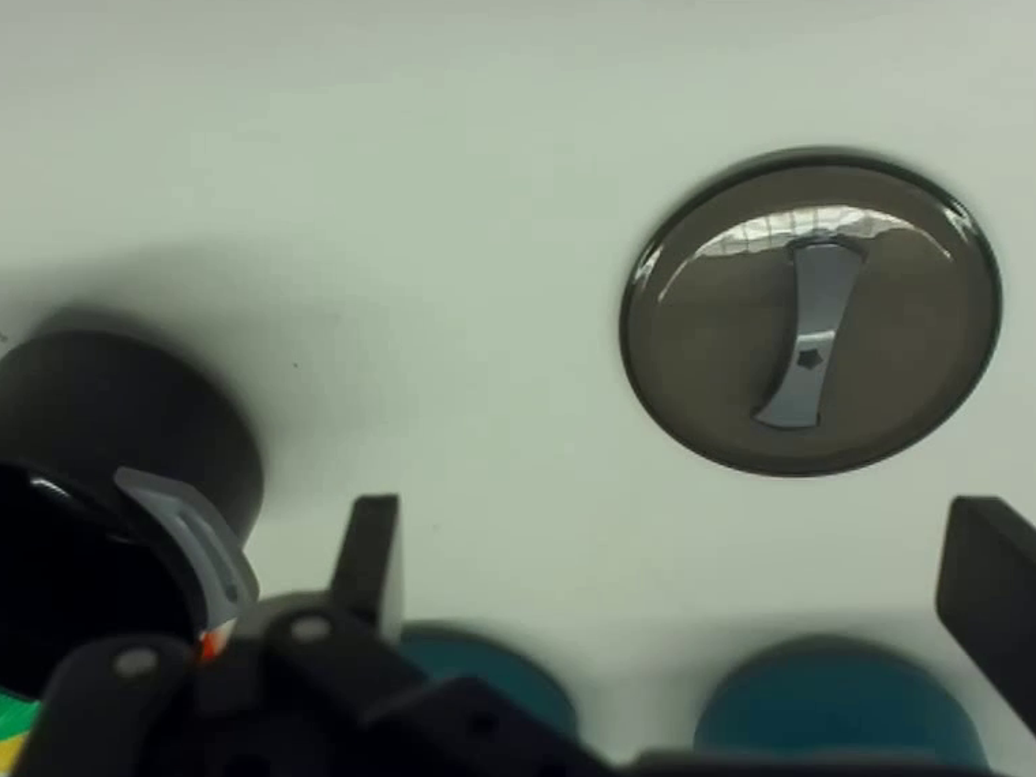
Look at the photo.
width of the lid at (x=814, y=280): 4in
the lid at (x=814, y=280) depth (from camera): 12in
